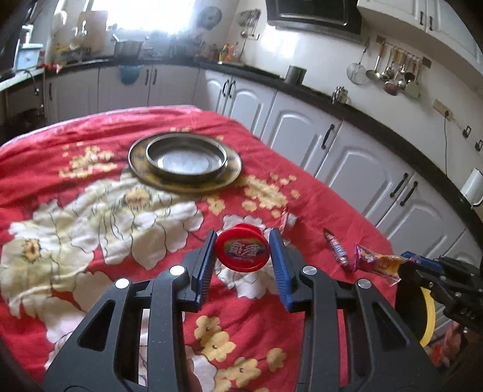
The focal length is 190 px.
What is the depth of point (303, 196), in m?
0.320
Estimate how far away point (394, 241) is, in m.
0.614
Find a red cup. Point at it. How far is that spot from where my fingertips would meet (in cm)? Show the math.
Where the fingertips would meet: at (241, 240), depth: about 13.1 cm
Red cup: at (242, 248), depth: about 11.1 cm
Ahead = object depth - fingertip depth = 11.1 - 13.1 = -2.0 cm
Right of the fingertips: about 0.1 cm
Down from the fingertips: about 0.1 cm
Straight-line distance = sqrt(ahead^2 + right^2 + down^2) = sqrt((-2.0)^2 + 0.1^2 + 0.1^2) = 2.0 cm
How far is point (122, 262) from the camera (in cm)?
13.8
